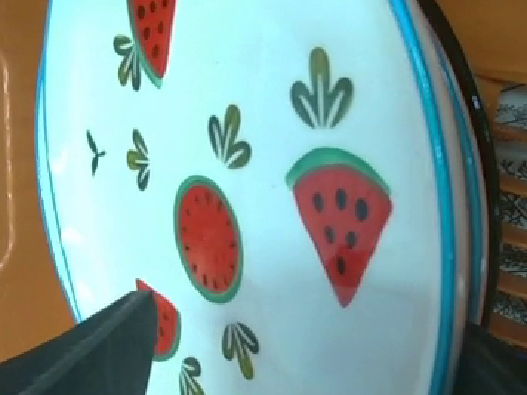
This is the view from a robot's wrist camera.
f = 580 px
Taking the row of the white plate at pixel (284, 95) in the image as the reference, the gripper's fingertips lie below it.
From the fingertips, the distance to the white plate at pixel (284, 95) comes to 5 centimeters.
